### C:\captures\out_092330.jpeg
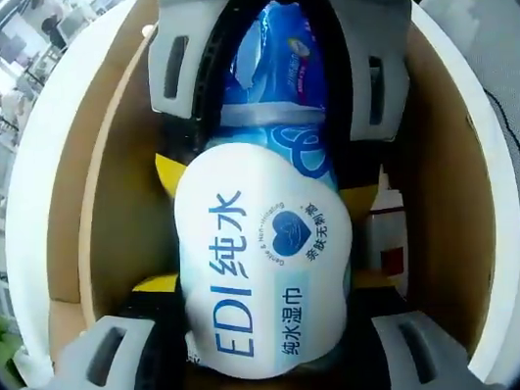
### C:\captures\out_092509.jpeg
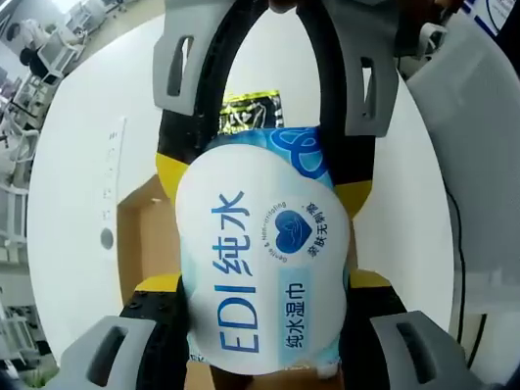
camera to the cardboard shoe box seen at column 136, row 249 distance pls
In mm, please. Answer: 270 mm
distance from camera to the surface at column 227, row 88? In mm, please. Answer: 320 mm
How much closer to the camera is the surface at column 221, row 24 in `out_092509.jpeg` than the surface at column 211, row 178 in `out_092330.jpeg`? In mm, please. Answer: 29 mm
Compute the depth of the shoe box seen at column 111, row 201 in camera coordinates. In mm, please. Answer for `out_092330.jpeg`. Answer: 70 mm
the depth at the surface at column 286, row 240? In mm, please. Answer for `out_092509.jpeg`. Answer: 77 mm
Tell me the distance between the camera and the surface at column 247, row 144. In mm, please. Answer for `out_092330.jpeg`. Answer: 87 mm
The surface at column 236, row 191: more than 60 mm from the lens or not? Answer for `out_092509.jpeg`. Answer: Yep
